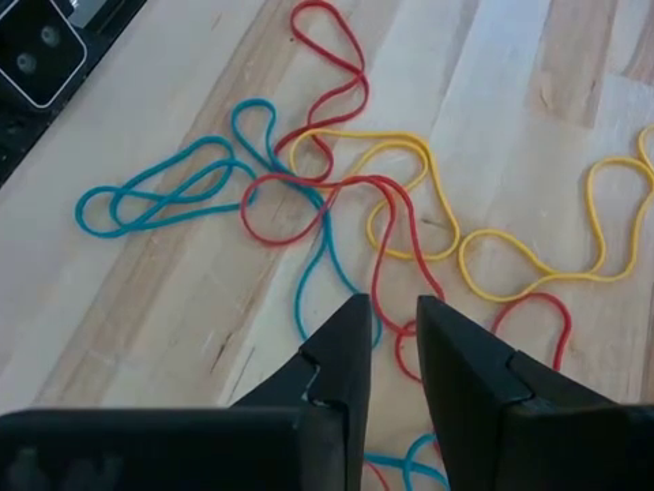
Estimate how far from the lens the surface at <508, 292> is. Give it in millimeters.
I'd estimate 208 millimeters.
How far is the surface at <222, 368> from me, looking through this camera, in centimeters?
About 19.6 centimeters from the camera.
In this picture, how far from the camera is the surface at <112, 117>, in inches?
About 9.5 inches from the camera.
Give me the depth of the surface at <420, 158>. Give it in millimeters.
Its depth is about 234 millimeters.
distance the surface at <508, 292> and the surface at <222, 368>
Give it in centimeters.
Looks like 13.7 centimeters.
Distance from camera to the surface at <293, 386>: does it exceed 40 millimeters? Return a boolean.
true
